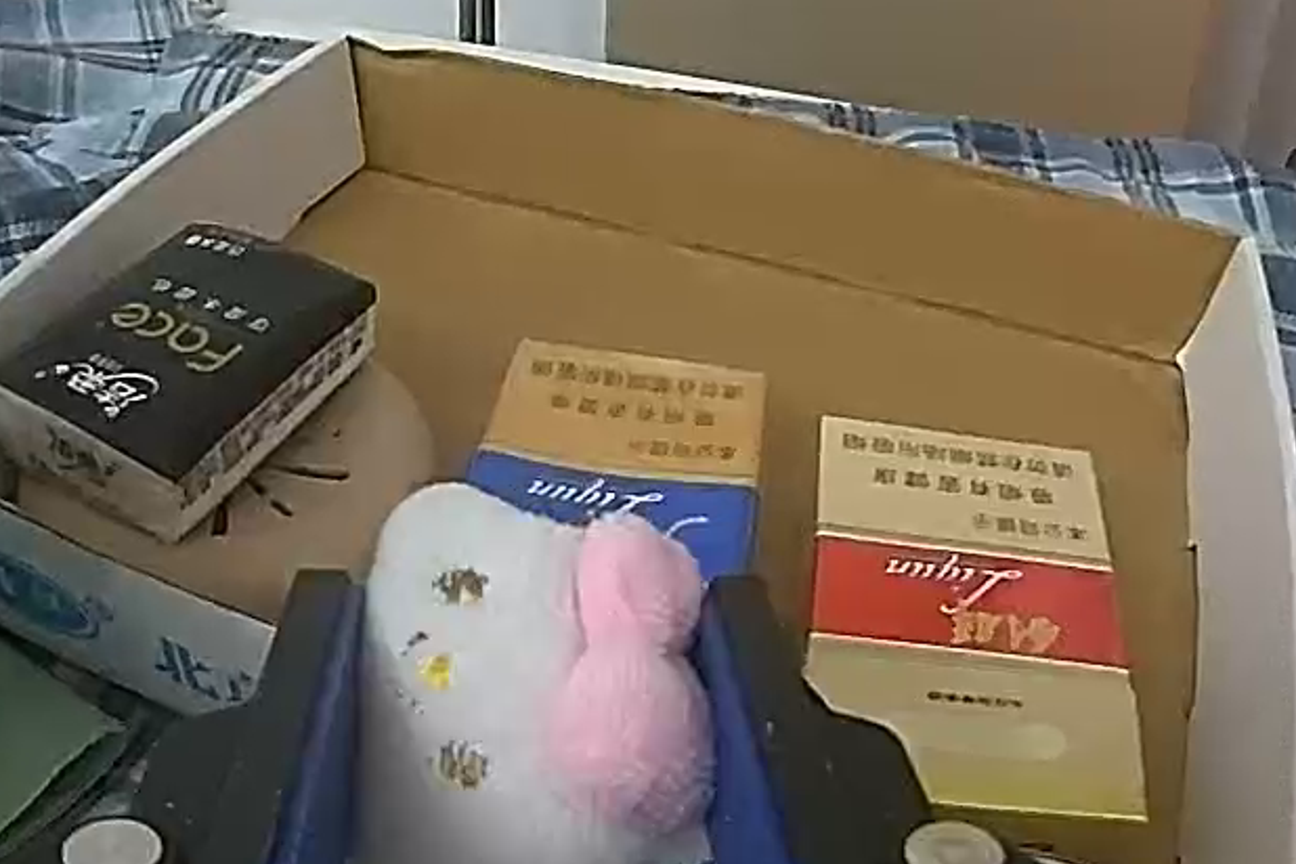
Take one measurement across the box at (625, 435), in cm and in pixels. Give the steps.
Physical size ≈ 5.4 cm
Edges: (501, 388), (756, 486)
Size in pixels = √((756 − 501)² + (486 − 388)²) = 273 px
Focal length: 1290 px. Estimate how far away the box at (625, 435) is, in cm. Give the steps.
Depth = focal length × physical size / size in pixels = 1290 × 5.4 / 273 = 25.5 cm
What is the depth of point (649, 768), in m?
0.10
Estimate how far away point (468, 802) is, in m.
0.10
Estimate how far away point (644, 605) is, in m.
0.11
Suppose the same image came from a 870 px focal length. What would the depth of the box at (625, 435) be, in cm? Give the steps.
Depth = focal length × physical size / size in pixels = 870 × 5.4 / 273 = 17.2 cm
